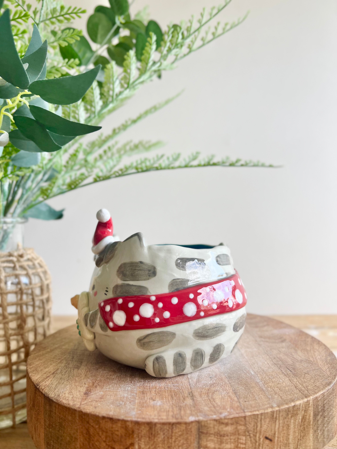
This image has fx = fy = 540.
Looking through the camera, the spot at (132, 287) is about 39 centimeters away.
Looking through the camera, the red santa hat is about 43 centimeters away.
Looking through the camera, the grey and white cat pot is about 38 centimeters away.
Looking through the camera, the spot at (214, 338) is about 39 centimeters away.
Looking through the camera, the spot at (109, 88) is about 45 centimeters away.
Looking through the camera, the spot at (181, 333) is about 38 centimeters away.
